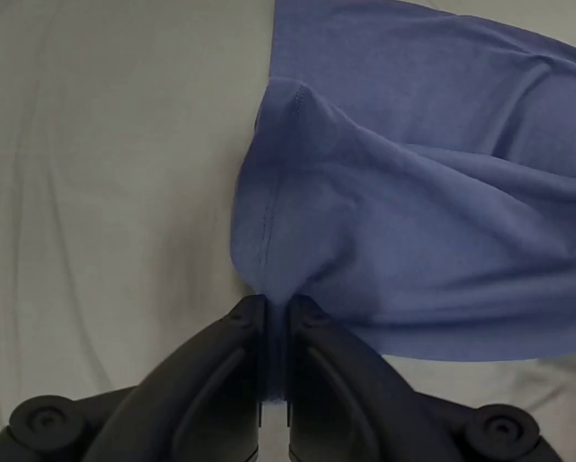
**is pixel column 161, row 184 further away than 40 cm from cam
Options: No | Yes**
No

